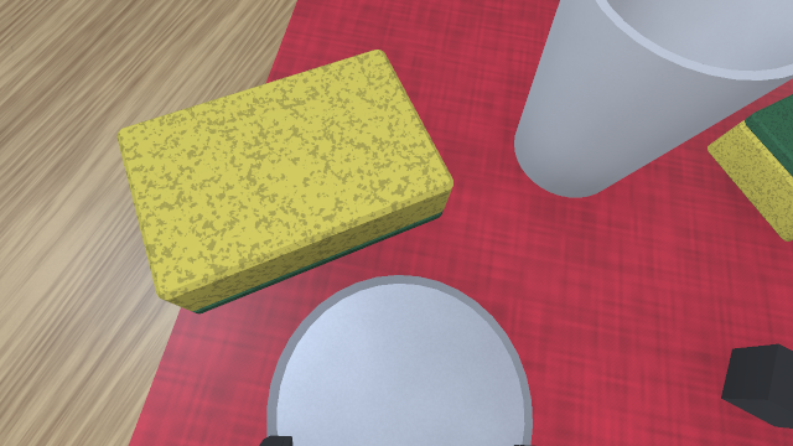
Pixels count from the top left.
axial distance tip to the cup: 34 mm
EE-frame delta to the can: left: 1 mm, up: 13 mm, forward: 16 mm
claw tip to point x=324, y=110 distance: 125 mm
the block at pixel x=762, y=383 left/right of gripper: right
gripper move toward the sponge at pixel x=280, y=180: left: 47 mm, up: 64 mm, forward: 60 mm
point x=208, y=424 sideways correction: left: 73 mm
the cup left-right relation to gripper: right
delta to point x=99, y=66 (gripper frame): left: 157 mm, up: 104 mm, forward: 130 mm
